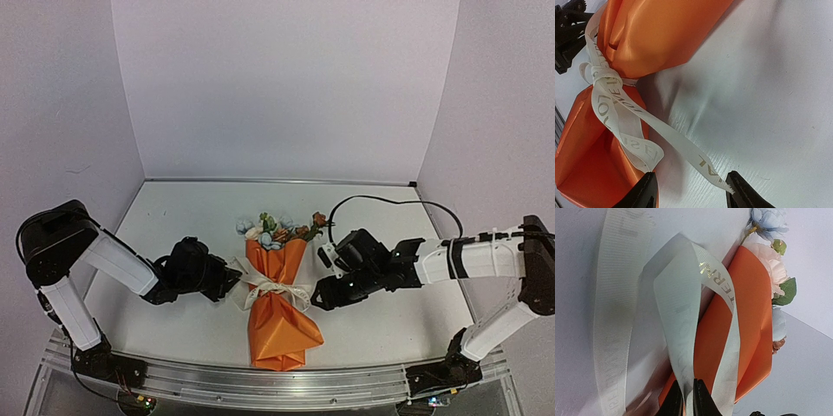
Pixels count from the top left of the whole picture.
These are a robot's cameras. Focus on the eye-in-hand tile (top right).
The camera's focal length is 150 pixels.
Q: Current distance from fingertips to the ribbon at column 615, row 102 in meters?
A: roughly 0.079m
